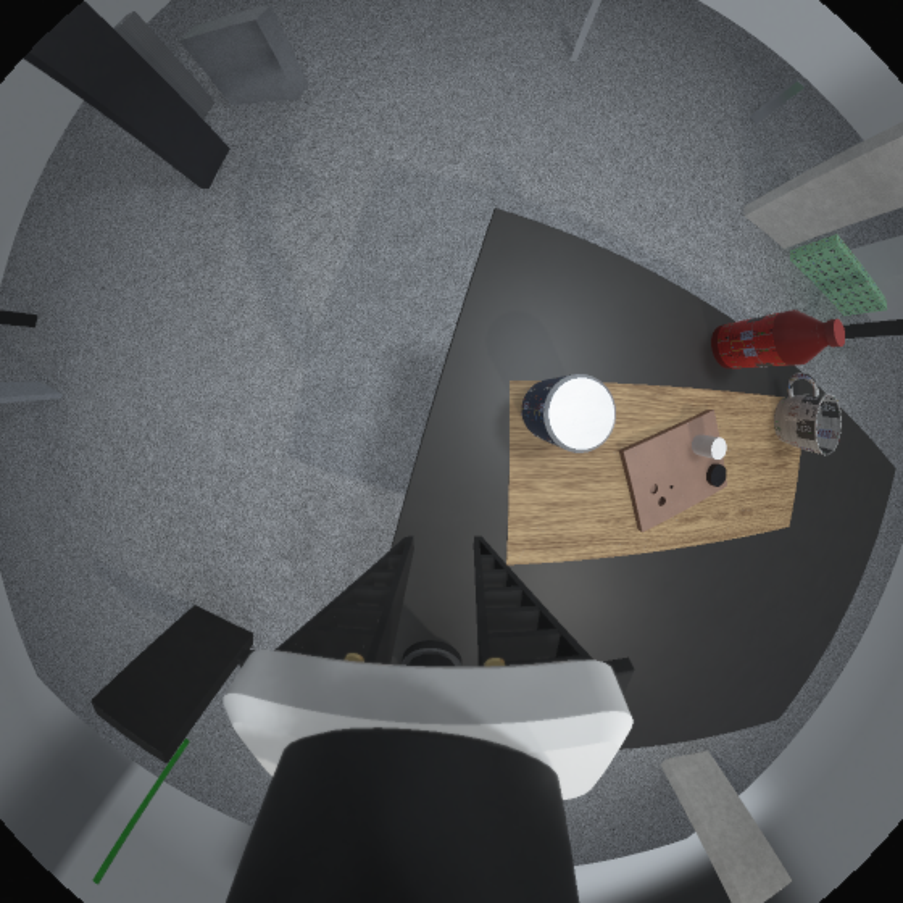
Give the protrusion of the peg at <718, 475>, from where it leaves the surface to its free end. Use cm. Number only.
1.2

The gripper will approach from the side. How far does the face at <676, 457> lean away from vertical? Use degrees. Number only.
90

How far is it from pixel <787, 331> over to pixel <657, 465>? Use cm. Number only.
24.4

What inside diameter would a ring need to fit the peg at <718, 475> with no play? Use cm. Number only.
3.2

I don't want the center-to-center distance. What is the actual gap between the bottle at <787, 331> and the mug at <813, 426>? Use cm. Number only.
9.5

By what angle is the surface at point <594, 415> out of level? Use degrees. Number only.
0

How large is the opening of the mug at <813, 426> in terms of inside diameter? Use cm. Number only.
9.1

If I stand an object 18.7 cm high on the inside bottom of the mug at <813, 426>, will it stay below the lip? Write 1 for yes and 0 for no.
0

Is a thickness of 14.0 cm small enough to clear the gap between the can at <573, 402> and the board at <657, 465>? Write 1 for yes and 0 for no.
0

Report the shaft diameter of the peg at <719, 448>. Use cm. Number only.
2.8

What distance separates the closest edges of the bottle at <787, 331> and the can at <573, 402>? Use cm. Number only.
23.7

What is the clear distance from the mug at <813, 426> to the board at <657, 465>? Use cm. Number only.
14.4

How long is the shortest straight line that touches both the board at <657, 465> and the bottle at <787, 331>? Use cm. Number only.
7.1

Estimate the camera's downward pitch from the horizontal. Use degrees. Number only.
82

